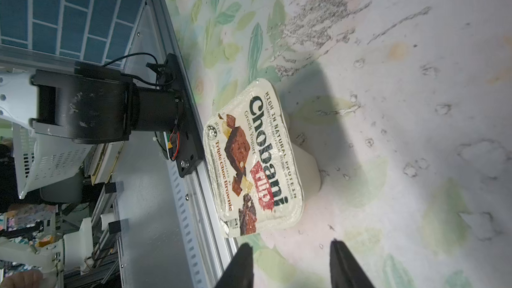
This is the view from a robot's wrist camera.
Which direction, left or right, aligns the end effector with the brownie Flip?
Left
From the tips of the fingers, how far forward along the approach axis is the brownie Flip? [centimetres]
8.2 centimeters
